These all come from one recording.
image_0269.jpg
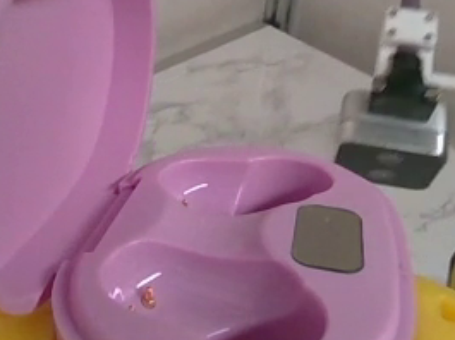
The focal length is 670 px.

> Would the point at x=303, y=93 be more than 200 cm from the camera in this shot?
No
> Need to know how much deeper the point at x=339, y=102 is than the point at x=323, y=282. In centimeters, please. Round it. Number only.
69
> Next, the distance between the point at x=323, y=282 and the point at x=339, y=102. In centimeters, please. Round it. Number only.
70
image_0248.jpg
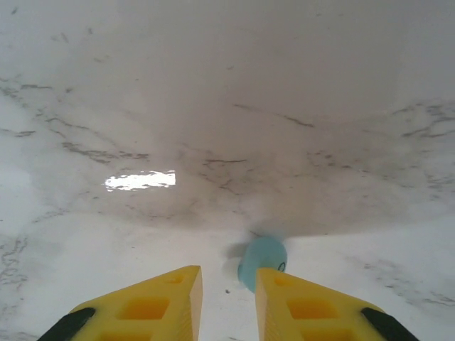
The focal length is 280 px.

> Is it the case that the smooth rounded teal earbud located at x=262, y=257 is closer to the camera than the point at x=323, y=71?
No
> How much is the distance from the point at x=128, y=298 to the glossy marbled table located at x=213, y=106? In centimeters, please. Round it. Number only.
6
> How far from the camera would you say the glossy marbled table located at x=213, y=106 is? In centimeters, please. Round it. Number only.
8
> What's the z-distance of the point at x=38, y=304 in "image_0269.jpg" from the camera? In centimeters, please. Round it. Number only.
7
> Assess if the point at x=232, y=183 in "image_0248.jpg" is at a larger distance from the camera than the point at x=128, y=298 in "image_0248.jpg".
Yes
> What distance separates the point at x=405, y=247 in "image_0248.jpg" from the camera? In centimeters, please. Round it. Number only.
10
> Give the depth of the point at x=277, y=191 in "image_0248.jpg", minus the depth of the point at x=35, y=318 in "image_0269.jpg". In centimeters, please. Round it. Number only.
2
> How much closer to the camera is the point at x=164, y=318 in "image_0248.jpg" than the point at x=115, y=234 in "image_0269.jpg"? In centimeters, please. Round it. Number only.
2
